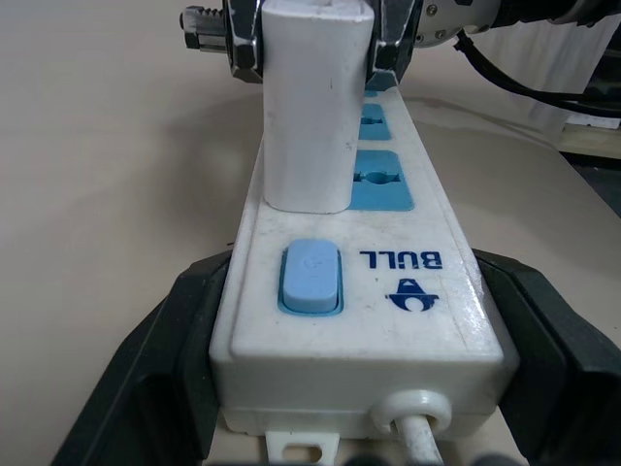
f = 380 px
Can you estimate how wide the blue switch at [311, 267] actually is, in millimetres?
Answer: 11mm
What is the distance between the camera and the blue switch at [311, 267], in millimetres?
Answer: 79mm
